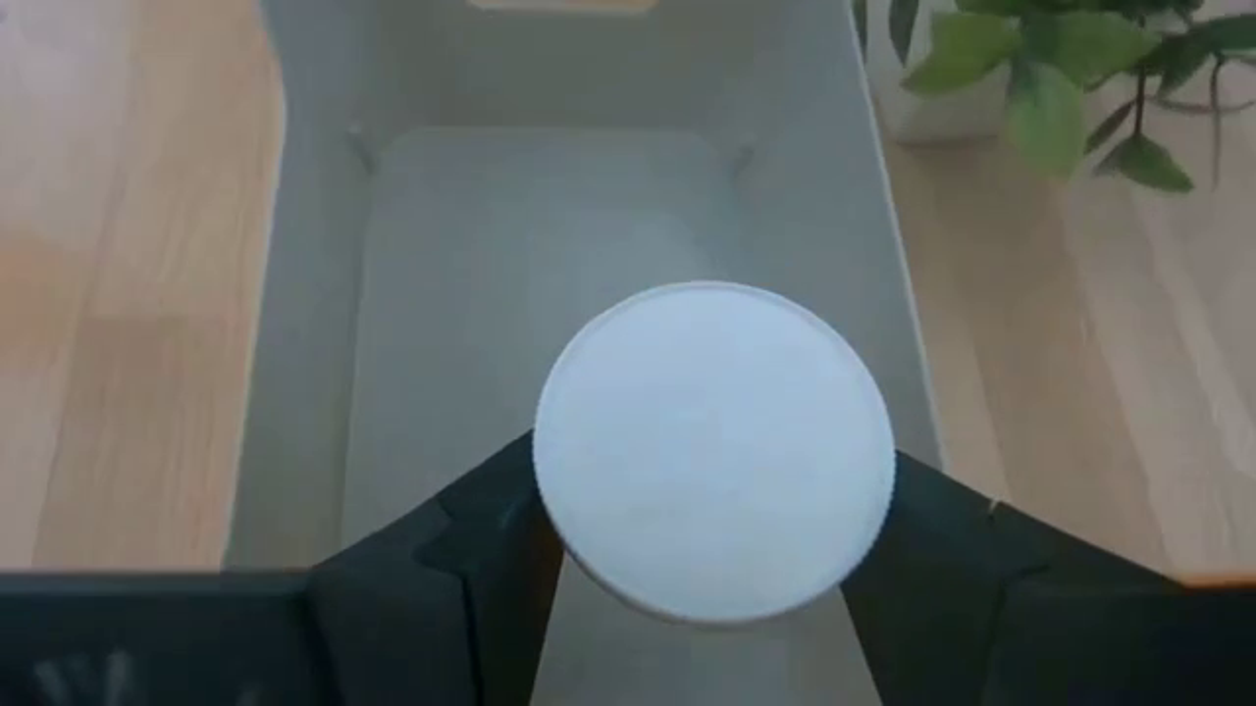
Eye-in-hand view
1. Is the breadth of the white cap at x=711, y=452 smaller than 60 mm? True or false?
true
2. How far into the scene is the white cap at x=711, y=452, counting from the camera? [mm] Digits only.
79
